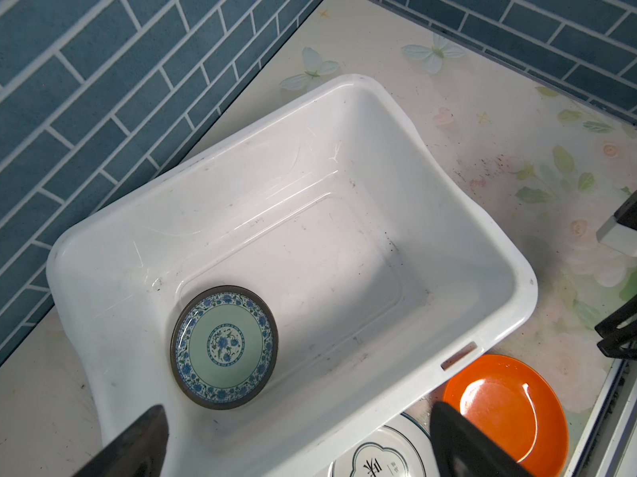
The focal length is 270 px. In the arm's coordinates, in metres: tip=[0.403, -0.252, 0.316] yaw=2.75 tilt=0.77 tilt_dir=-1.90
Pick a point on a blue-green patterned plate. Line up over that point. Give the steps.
Blue-green patterned plate: at (224, 347)
Where the gripper would land: (305, 365)
Offset right in the picture ≈ -0.115 m
Offset up in the picture ≈ 0.024 m
Picture right, in the arm's axes = (cos(yaw), sin(yaw)) = (cos(2.75), sin(2.75)) = (-0.924, 0.382)
Picture up, in the arm's axes = (-sin(yaw), cos(yaw)) = (-0.382, -0.924)
Move = offset right × picture right + offset up × picture up = -0.115 × (-0.924, 0.382) + 0.024 × (-0.382, -0.924) = (0.097, -0.066) m
New position = tip + move = (0.403, -0.252) + (0.097, -0.066) = (0.500, -0.318) m
Distance to move = √(0.097² + (-0.066)²) = 0.117 m
Lined up before moving (within 0.02 m)? 0.117 ≥ 0.02, so no
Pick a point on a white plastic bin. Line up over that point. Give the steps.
White plastic bin: at (318, 247)
Where the gripper would land: (305, 365)
Offset right in the picture ≈ 0.023 m
Offset up in the picture ≈ 0.162 m
Picture right, in the arm's axes = (cos(yaw), sin(yaw)) = (cos(2.75), sin(2.75)) = (-0.924, 0.382)
Picture up, in the arm's axes = (-sin(yaw), cos(yaw)) = (-0.382, -0.924)
Move = offset right × picture right + offset up × picture up = 0.023 × (-0.924, 0.382) + 0.162 × (-0.382, -0.924) = (-0.083, -0.141) m
New position = tip + move = (0.403, -0.252) + (-0.083, -0.141) = (0.320, -0.393) m
Distance to move = √((-0.083)² + (-0.141)²) = 0.164 m
Lined up before moving (within 0.02 m)? 0.164 ≥ 0.02, so no
